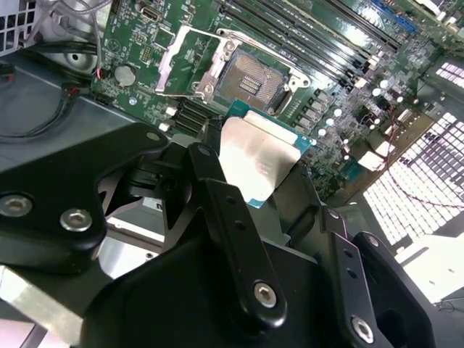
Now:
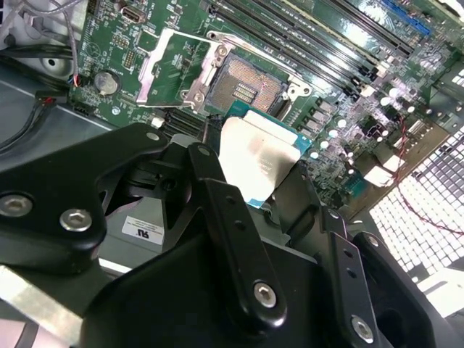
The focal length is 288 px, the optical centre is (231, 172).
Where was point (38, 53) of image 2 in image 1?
[64, 48]
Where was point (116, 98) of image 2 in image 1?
[133, 89]
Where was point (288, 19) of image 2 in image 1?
[289, 17]
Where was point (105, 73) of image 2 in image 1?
[124, 67]
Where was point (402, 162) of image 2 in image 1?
[392, 147]
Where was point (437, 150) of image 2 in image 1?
[423, 136]
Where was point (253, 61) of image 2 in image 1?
[258, 55]
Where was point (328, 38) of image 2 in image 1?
[325, 34]
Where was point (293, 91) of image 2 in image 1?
[293, 83]
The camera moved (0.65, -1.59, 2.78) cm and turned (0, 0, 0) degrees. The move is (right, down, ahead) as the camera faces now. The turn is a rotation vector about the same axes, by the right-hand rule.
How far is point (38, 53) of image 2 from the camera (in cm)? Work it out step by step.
Same point in image 1: (64, 48)
Lens distortion: small
Corrected for the turn = (64, 48) rotated by (0, 0, 0) degrees = (64, 48)
Disparity in x = 64 − 38 = 26 px
Pixels from centre = 64 − 231 = -167 px
Depth = (focal length × move right − pixels from centre × move ahead) ÷ disparity = (288 × 0.65 − (-167) × 2.78) ÷ 26 = (187.2 − (-464.26)) ÷ 26 = 651.46 ÷ 26 = 25.1 cm
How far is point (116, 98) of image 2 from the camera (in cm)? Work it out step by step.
Same point in image 1: (133, 89)
Lens distortion: small
Corrected for the turn = (133, 89) rotated by (0, 0, 0) degrees = (133, 89)
Disparity in x = 133 − 116 = 17 px
Pixels from centre = 133 − 231 = -98 px
Depth = (focal length × move right − pixels from centre × move ahead) ÷ disparity = (288 × 0.65 − (-98) × 2.78) ÷ 17 = (187.2 − (-272.44)) ÷ 17 = 459.64 ÷ 17 = 27.0 cm
